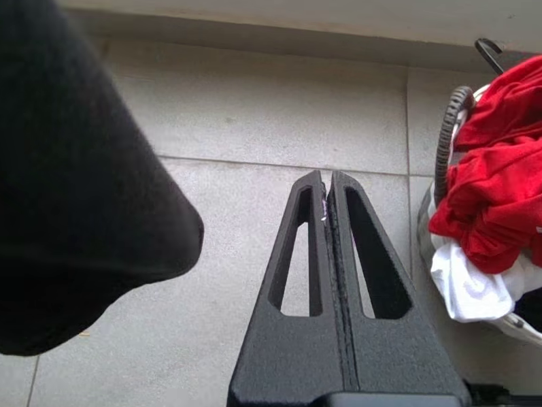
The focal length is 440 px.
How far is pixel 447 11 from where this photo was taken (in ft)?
2.41

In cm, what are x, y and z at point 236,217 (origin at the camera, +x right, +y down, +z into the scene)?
(-6.2, 2.5, 80.9)

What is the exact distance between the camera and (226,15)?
2.586 ft

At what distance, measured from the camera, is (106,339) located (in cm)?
75.3

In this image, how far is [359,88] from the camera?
2.881 ft

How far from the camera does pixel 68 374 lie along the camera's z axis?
0.74m

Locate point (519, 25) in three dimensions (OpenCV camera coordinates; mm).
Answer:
(437, -313, 756)

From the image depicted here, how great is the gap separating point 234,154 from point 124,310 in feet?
1.11

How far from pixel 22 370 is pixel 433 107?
88.3 centimetres

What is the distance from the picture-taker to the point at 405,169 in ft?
2.75

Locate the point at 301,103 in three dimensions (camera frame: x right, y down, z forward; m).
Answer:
(0.060, -0.198, 0.865)

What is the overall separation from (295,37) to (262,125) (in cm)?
17.7

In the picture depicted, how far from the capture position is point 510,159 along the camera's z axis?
0.40 meters

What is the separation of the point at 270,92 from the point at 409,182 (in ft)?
1.06

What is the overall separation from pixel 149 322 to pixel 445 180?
0.55 m

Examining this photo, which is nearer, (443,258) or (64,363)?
(443,258)

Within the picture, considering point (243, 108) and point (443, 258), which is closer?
point (443, 258)

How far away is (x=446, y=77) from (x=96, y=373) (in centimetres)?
86.1

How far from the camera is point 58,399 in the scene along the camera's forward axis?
0.73 m

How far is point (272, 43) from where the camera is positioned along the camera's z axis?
0.86 metres
